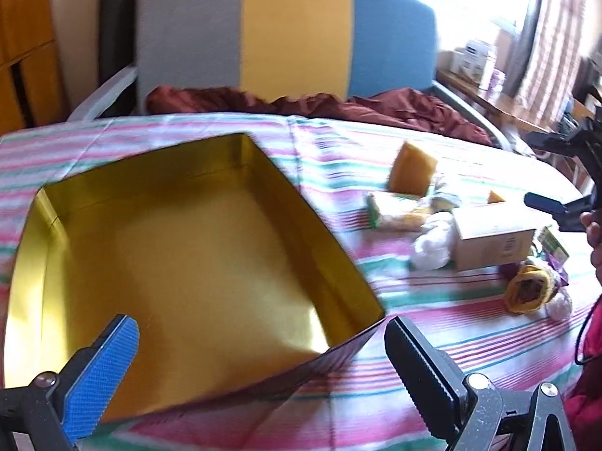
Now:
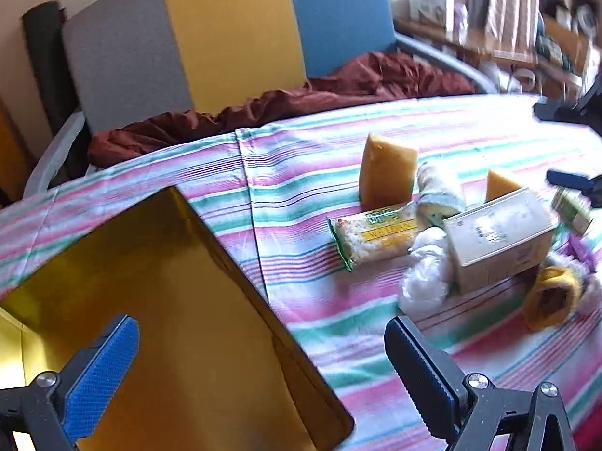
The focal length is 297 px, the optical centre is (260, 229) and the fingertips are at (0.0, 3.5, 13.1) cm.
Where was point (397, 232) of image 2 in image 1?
[414, 212]
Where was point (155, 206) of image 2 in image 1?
[220, 146]
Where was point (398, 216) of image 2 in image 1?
[416, 203]
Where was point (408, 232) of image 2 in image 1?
[422, 214]
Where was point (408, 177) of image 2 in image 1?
[428, 178]
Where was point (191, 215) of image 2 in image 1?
[250, 162]
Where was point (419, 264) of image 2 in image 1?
[430, 232]
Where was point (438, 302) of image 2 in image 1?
[441, 263]
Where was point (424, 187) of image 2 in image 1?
[439, 188]
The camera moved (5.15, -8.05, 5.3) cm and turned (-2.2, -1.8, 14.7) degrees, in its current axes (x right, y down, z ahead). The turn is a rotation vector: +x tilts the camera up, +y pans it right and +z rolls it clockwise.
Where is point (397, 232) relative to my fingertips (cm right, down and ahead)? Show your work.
Same point in image 1: (414, 212)
Lens distortion: too large to triangulate
Depth by eye ≈ 25.2 cm
Right of the camera ≈ 12.5 cm
Down from the camera ≈ 0.3 cm
Offset = (right, down, depth) − fingertips = (12.5, 0.3, 25.2) − (0.0, 3.5, 13.1) = (12.5, -3.2, 12.1) cm
Would closing now pinch that exact spot? no
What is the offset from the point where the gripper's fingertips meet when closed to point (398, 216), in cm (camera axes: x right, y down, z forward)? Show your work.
Same point in image 1: (416, 203)
Lens distortion: too large to triangulate
Depth by eye ≈ 26.5 cm
Right of the camera ≈ 13.4 cm
Down from the camera ≈ -1.3 cm
Offset = (right, down, depth) − fingertips = (13.4, -1.3, 26.5) − (0.0, 3.5, 13.1) = (13.4, -4.8, 13.4) cm
Would closing now pinch that exact spot? no
